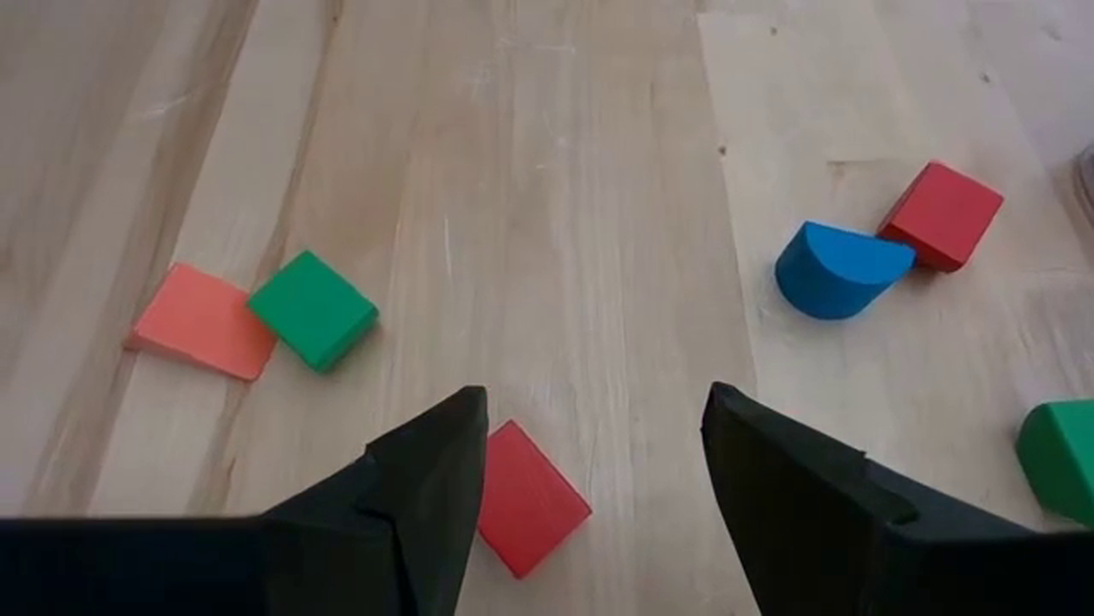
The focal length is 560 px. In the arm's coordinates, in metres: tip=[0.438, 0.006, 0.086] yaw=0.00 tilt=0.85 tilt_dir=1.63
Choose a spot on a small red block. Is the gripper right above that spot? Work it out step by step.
Small red block: pixel (529, 498)
Going straight down, the gripper lands at: (598, 492)
Error right in the image ≈ -0.021 m
Error up in the image ≈ -0.006 m
Image right, in the arm's axes = (cos(yaw), sin(yaw)) = (cos(0.00), sin(0.00)) = (1.000, 0.000)
Image up, in the arm's axes = (-sin(yaw), cos(yaw)) = (0.000, 1.000)
Move = error right × image right + error up × image up = -0.021 × (1.000, 0.000) + (-0.006) × (0.000, 1.000) = (-0.021, -0.006) m
New position = tip + move = (0.438, 0.006) + (-0.021, -0.006) = (0.417, 0.000) m
Length of the move = √((-0.021)² + (-0.006)²) = 0.022 m
Lined up (within 0.02 m)? 0.022 ≥ 0.02, so no
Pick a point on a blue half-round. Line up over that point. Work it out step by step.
Blue half-round: pixel (840, 271)
Going straight down, the gripper lands at: (598, 492)
Error right in the image ≈ 0.084 m
Error up in the image ≈ 0.067 m
Image right, in the arm's axes = (cos(yaw), sin(yaw)) = (cos(0.00), sin(0.00)) = (1.000, 0.000)
Image up, in the arm's axes = (-sin(yaw), cos(yaw)) = (0.000, 1.000)
Move = error right × image right + error up × image up = 0.084 × (1.000, 0.000) + 0.067 × (0.000, 1.000) = (0.084, 0.067) m
New position = tip + move = (0.438, 0.006) + (0.084, 0.067) = (0.522, 0.073) m
Length of the move = √(0.084² + 0.067²) = 0.107 m
Lined up already (within 0.02 m)? 0.107 ≥ 0.02, so no
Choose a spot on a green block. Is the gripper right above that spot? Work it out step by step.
Green block: pixel (315, 308)
Going straight down, the gripper lands at: (598, 492)
Error right in the image ≈ -0.098 m
Error up in the image ≈ 0.057 m
Image right, in the arm's axes = (cos(yaw), sin(yaw)) = (cos(0.00), sin(0.00)) = (1.000, 0.000)
Image up, in the arm's axes = (-sin(yaw), cos(yaw)) = (0.000, 1.000)
Move = error right × image right + error up × image up = -0.098 × (1.000, 0.000) + 0.057 × (0.000, 1.000) = (-0.098, 0.057) m
New position = tip + move = (0.438, 0.006) + (-0.098, 0.057) = (0.340, 0.063) m
Length of the move = √((-0.098)² + 0.057²) = 0.113 m
Lined up (within 0.02 m)? 0.113 ≥ 0.02, so no
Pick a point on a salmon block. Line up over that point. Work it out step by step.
Salmon block: pixel (199, 320)
Going straight down, the gripper lands at: (598, 492)
Error right in the image ≈ -0.139 m
Error up in the image ≈ 0.053 m
Image right, in the arm's axes = (cos(yaw), sin(yaw)) = (cos(0.00), sin(0.00)) = (1.000, 0.000)
Image up, in the arm's axes = (-sin(yaw), cos(yaw)) = (0.000, 1.000)
Move = error right × image right + error up × image up = -0.139 × (1.000, 0.000) + 0.053 × (0.000, 1.000) = (-0.139, 0.053) m
New position = tip + move = (0.438, 0.006) + (-0.139, 0.053) = (0.299, 0.059) m
Length of the move = √((-0.139)² + 0.053²) = 0.149 m
Lined up already (within 0.02 m)? 0.149 ≥ 0.02, so no
